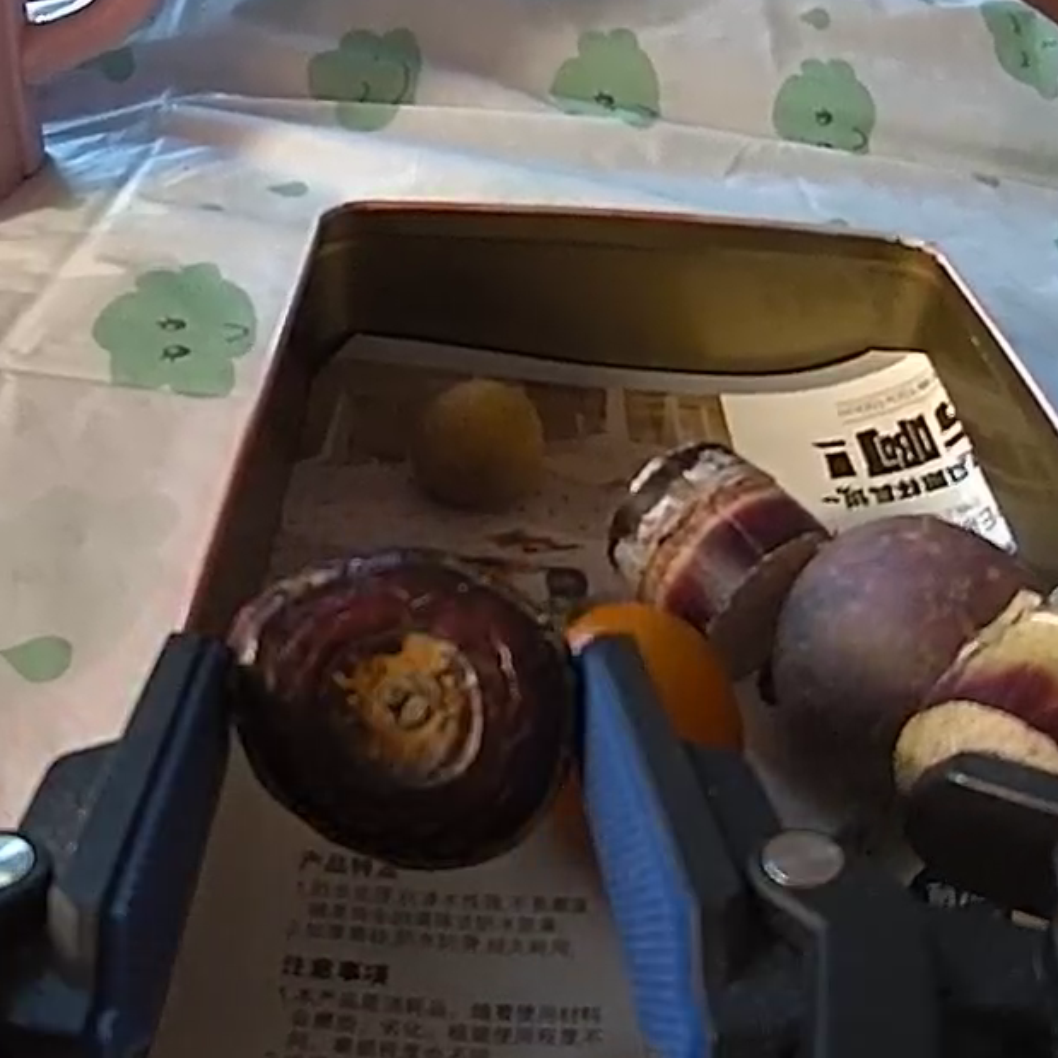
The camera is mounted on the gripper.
right or left: where does the small tan fruit located at <477, 440> have to go to get to the round purple fruit located at <887, 624>?
Answer: Right.
Direction check: does moving the paper-lined metal tin located at <597, 231> to the round purple fruit located at <887, 624> mean going left or right in the image?
Answer: Right.
If the robot picked up the small tan fruit located at <477, 440> and set it down at the round purple fruit located at <887, 624>, would the object move farther from the camera or closer to the camera?
Answer: Closer.
Does the small tan fruit located at <477, 440> have a width below 4.6cm? Yes or no?
Answer: Yes.
If the robot picked up the paper-lined metal tin located at <597, 231> and carried it to the round purple fruit located at <887, 624>, would that object end up farther from the camera or closer to it than where it started?
Answer: Closer.
Hey, in this wrist-cam shot, is the round purple fruit located at <887, 624> down or up from the paper-lined metal tin located at <597, 231>?
Answer: Down.
On screen, relative to the small tan fruit located at <477, 440>, is the paper-lined metal tin located at <597, 231> up or down?
Answer: Up.
